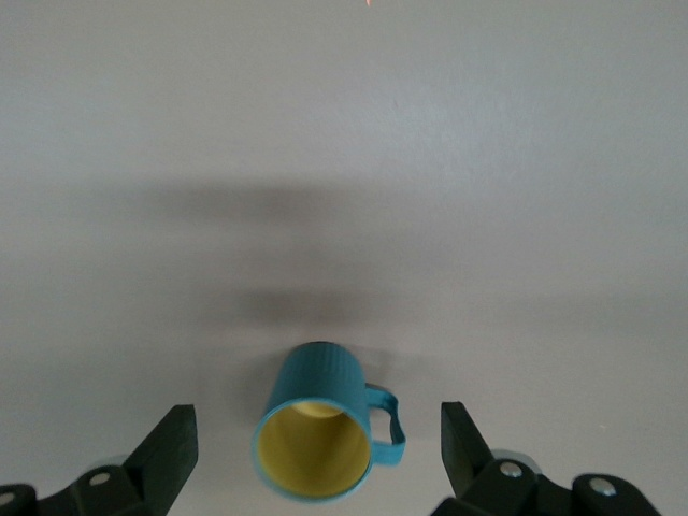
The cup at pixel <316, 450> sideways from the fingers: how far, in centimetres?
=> left by 1.2 centimetres
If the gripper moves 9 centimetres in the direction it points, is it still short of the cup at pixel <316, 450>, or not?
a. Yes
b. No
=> a. Yes
